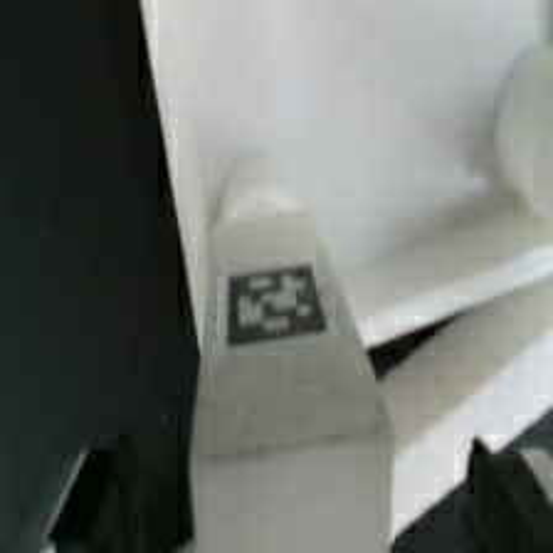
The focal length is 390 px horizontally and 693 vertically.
Operator: Tell me if point <11, 319> is nearer to the camera than 3 inches.
Robot: nope
Operator: Where along the depth axis is point <519, 295>, counting from the camera? Measure in inches.
Robot: Around 6.4 inches.
Operator: For this image, determine the depth of point <220, 514>. Measure in inches.
Robot: I'd say 2.4 inches.
Operator: Farther one, point <216, 181> or point <213, 440>?
Robot: The farther one is point <216, 181>.
Operator: What depth does the camera see point <519, 30> at? Measure in inches.
Robot: Around 6.0 inches.
Operator: Judge whether point <18, 260> lies more than 10 inches away from the camera.
Robot: nope
